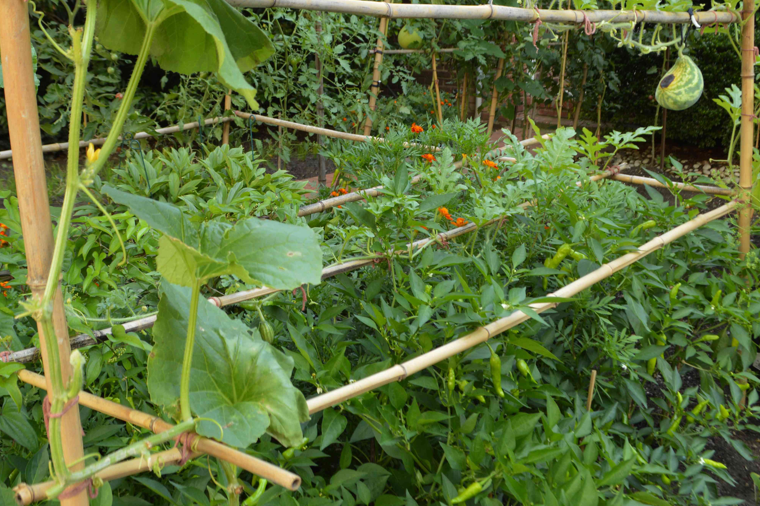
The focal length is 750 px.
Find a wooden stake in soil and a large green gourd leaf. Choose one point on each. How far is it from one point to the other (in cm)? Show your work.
Wooden stake in soil: at (32, 169), depth ≈ 128.1 cm
Large green gourd leaf: at (228, 247), depth ≈ 125.5 cm
Difference across the image ≈ 35.7 cm
Depth difference = 128.1 - 125.5 = 2.6 cm
Total distance = sqrt(difference across the image^2 + depth difference^2) = sqrt(35.7^2 + 2.6^2) = 35.8 cm
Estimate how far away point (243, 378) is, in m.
1.354
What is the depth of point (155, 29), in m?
1.364
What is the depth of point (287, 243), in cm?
121.7
